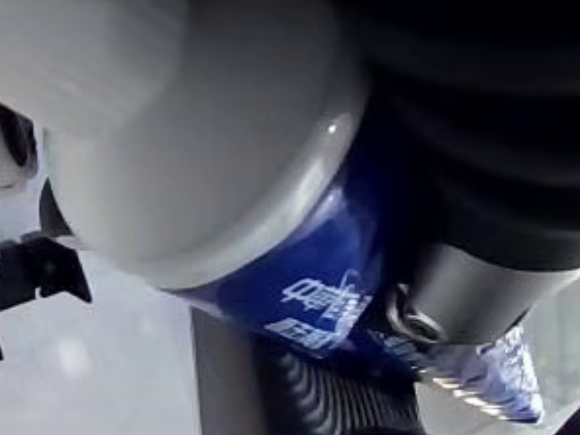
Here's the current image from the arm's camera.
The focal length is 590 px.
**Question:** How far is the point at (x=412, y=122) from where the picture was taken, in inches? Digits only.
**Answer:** 2.8

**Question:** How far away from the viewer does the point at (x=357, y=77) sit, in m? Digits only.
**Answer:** 0.067

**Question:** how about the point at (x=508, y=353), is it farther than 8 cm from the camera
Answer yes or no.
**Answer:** yes

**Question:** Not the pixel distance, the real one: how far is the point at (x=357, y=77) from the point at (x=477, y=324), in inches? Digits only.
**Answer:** 2.2

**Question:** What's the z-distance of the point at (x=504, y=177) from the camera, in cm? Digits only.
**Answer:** 7.3

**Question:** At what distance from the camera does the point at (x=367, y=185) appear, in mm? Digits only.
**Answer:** 80

